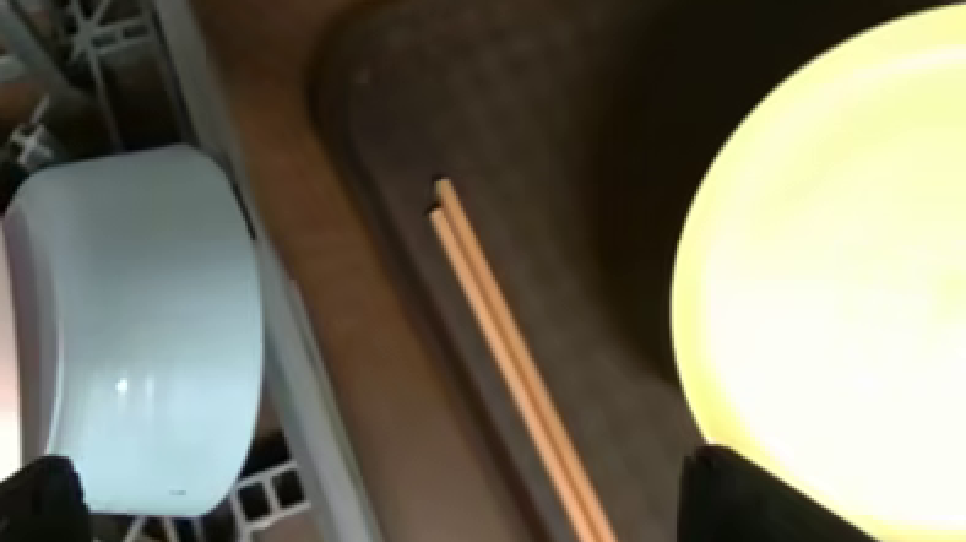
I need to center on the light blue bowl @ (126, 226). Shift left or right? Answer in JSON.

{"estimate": "left"}

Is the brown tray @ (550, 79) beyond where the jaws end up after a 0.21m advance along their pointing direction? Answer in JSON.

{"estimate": true}

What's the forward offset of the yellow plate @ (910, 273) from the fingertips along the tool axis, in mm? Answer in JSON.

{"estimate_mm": 171}

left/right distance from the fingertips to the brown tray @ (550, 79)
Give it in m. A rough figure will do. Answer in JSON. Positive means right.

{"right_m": 0.08}

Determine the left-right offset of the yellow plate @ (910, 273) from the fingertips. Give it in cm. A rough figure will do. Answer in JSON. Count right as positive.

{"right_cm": 19}

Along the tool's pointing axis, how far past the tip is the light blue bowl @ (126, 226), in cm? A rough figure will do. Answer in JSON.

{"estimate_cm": 12}

